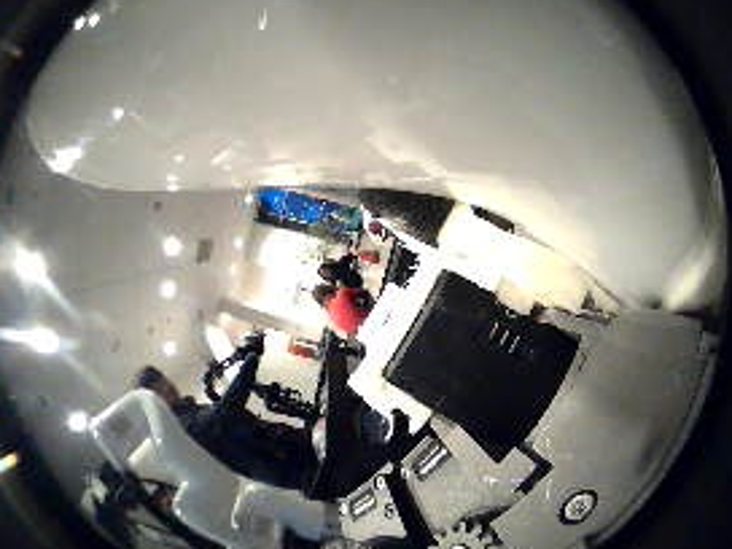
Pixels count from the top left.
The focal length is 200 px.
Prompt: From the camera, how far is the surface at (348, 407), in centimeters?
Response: Roughly 69 centimeters.

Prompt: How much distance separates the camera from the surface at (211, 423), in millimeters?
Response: Roughly 645 millimeters.

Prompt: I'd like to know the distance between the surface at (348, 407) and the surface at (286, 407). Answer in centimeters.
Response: Roughly 50 centimeters.

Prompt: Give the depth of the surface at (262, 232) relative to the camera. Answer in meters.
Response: Roughly 5.48 meters.

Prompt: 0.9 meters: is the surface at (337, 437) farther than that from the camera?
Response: No.

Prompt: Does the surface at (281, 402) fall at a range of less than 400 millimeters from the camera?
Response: No.

